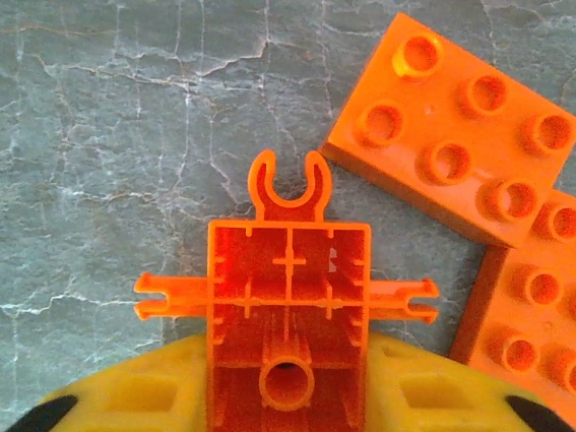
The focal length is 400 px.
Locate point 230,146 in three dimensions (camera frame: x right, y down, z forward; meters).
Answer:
(-0.015, -0.017, 0.099)

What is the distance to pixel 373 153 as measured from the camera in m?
0.082

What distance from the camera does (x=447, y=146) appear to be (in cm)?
8.1

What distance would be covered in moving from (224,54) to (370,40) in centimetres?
3.8

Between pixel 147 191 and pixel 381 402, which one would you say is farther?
pixel 147 191

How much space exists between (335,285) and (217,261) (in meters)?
0.026

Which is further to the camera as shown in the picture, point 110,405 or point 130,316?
point 130,316

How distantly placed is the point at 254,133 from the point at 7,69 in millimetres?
63

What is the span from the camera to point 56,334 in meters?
0.099

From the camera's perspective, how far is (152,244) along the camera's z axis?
3.90 inches

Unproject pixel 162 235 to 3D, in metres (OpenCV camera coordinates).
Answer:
(-0.031, 0.005, 0.099)

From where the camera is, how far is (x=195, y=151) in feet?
0.325

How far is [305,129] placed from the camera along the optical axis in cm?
10.0

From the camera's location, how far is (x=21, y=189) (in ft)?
0.318

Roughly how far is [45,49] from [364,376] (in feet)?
0.345

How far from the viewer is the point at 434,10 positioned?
10.1 centimetres

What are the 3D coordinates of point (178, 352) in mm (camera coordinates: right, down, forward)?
(-22, 27, 80)

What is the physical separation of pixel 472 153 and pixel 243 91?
2.19 inches

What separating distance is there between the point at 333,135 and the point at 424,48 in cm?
2.6

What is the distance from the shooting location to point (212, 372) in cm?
7.5
